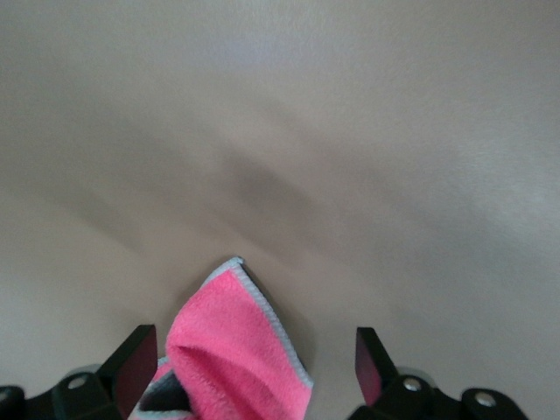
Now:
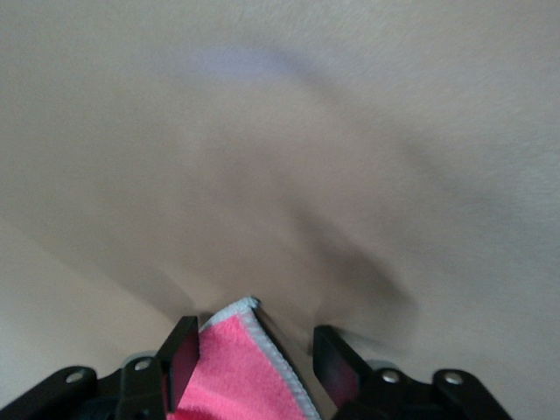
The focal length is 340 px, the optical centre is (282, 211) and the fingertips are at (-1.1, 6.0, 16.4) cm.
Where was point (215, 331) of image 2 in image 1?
[213, 282]
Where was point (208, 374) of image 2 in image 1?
[207, 316]
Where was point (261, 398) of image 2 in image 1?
[245, 332]
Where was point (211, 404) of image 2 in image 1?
[206, 343]
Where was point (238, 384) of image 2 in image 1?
[229, 323]
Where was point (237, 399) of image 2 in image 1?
[227, 336]
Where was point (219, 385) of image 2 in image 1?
[214, 324]
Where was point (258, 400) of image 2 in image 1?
[243, 334]
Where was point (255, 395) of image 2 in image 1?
[240, 331]
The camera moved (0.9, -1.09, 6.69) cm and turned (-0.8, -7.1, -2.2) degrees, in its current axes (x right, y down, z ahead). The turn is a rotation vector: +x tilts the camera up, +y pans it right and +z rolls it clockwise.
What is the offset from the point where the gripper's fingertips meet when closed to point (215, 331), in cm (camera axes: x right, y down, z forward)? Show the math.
Same point in image 1: (213, 282)
Lens distortion: small
With the camera's turn undone = (213, 282) rotated by (0.8, 7.1, 2.2) degrees = (254, 274)
Shift in y = 274 - 331 = -57 px
Pixels from centre = 274 - 211 = 63 px
Depth = (focal length * move down - pixels from centre * move ahead) / shift = (340 * (-1.09) - 63 * 6.69) / (-57) = (-370.6 - 421.47) / (-57) = -792.07 / (-57) = 13.9 cm
Right of the camera = (x - centre x) * depth / focal length = (215 - 282) * 13.9 / 340 = -2.7 cm
Down from the camera = (y - centre y) * depth / focal length = (331 - 211) * 13.9 / 340 = 4.9 cm
From the fingertips = (right, down, depth) - fingertips = (-2.7, 4.9, 13.9) - (-1.1, 6.0, 16.4) = (-1.6, -1.1, -2.5) cm
Would closing now pinch that exact spot? maybe
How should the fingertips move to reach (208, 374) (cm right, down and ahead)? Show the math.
Same point in image 1: (207, 316)
Lens distortion: small
With the camera's turn undone = (207, 316) rotated by (0.8, 7.1, 2.2) degrees = (247, 307)
Shift in y = 307 - 374 = -67 px
Pixels from centre = 307 - 211 = 96 px
Depth = (focal length * move down - pixels from centre * move ahead) / shift = (340 * (-1.09) - 96 * 6.69) / (-67) = (-370.6 - 642.24) / (-67) = -1012.84 / (-67) = 15.1 cm
Right of the camera = (x - centre x) * depth / focal length = (208 - 282) * 15.1 / 340 = -3.3 cm
Down from the camera = (y - centre y) * depth / focal length = (374 - 211) * 15.1 / 340 = 7.2 cm
From the fingertips = (right, down, depth) - fingertips = (-3.3, 7.2, 15.1) - (-1.1, 6.0, 16.4) = (-2.2, 1.2, -1.3) cm
Would closing now pinch that exact spot? maybe
